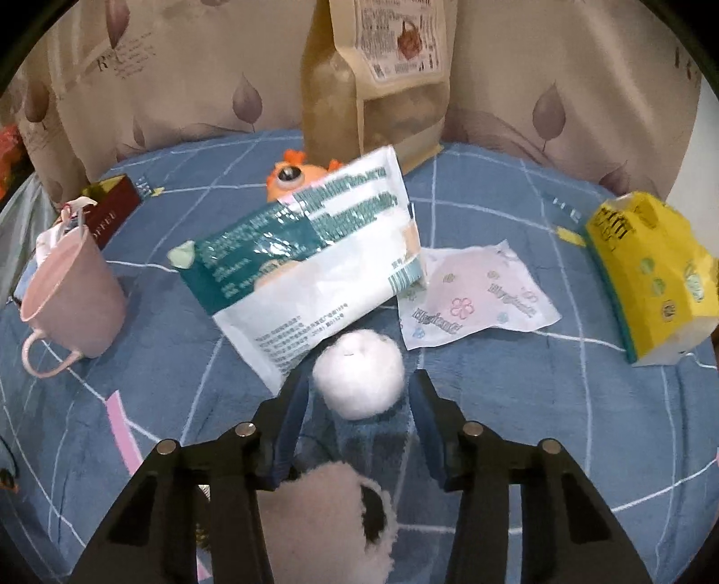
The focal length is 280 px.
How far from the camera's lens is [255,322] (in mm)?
118

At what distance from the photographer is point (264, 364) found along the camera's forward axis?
12.8 centimetres

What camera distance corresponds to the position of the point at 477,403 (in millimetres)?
134

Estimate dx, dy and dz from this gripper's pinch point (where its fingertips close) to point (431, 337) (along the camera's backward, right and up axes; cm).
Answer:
(-1.8, 3.9, 1.9)

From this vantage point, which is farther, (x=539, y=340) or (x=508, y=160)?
(x=508, y=160)

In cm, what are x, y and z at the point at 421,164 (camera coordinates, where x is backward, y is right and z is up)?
(-27.0, 6.9, 15.3)

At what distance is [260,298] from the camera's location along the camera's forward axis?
116mm

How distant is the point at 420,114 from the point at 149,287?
0.294 meters

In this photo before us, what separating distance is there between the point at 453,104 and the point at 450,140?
5.4cm

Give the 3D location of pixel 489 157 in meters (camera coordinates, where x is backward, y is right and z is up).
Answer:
(-0.289, 0.168, 0.189)

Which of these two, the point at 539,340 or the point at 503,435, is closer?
the point at 503,435

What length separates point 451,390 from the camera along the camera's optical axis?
139 mm

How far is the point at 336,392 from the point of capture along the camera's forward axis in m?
0.115

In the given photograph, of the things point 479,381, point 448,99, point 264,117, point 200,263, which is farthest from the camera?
point 264,117

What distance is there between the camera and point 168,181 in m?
0.283

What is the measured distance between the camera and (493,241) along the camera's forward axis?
0.203 m

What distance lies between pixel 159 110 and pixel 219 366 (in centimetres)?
50.4

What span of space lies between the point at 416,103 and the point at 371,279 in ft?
0.653

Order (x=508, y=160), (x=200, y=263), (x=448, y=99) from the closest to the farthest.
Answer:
1. (x=200, y=263)
2. (x=448, y=99)
3. (x=508, y=160)

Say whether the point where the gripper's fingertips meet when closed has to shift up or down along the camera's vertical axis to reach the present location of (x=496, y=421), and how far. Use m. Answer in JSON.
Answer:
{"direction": "down", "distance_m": 0.027}

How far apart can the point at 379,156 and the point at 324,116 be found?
9.4 cm

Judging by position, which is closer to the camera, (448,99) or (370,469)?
(370,469)

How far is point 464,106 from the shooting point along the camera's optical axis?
0.273m

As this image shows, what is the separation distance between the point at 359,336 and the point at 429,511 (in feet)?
0.310

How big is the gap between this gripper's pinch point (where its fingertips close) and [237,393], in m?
0.070

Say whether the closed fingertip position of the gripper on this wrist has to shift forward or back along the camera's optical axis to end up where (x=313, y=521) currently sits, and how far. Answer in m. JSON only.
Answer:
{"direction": "back", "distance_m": 0.057}

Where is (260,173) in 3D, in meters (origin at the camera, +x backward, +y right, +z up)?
(-0.267, -0.107, 0.144)
